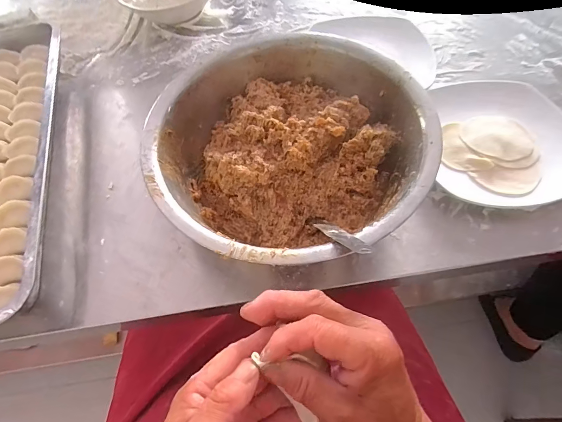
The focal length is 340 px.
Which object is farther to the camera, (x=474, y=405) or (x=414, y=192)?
(x=474, y=405)

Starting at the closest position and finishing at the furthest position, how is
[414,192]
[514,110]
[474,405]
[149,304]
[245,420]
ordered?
[245,420], [414,192], [149,304], [514,110], [474,405]

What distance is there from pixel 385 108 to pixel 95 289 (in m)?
0.371

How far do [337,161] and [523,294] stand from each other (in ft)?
2.163

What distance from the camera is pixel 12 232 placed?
35.6cm

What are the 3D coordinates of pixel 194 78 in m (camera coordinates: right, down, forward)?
(-0.098, -0.150, 0.376)

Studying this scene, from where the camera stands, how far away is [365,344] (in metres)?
0.188

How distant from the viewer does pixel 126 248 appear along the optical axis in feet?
1.208

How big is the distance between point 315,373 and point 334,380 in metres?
0.012

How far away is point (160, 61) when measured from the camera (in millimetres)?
515

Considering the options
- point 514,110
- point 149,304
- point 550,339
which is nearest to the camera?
point 149,304

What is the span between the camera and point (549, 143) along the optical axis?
1.259 ft

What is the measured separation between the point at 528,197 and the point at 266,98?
0.975ft

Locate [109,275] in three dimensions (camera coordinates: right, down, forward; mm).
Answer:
(-183, 69, 353)

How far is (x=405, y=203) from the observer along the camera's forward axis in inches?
11.23

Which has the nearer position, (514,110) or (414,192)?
(414,192)

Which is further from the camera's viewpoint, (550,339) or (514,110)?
(550,339)

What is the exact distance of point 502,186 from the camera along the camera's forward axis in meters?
0.362

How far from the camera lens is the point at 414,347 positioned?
15.40 inches

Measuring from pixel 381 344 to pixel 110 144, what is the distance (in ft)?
1.381

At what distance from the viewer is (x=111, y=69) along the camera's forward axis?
0.517 meters

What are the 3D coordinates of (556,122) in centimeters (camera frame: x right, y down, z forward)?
(31.3, -10.1, 39.2)

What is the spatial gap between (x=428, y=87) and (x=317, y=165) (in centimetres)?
20.1
